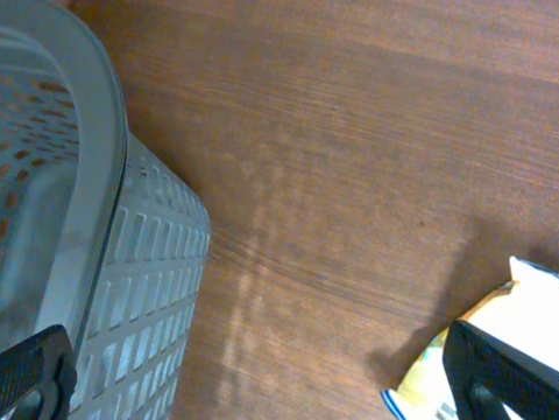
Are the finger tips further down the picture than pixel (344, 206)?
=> yes
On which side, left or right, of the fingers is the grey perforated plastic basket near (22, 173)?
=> left
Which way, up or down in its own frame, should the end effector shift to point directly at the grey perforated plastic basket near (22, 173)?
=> down
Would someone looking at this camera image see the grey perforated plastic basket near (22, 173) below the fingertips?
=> no
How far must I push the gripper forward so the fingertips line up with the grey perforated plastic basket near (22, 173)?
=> 13.0 inches
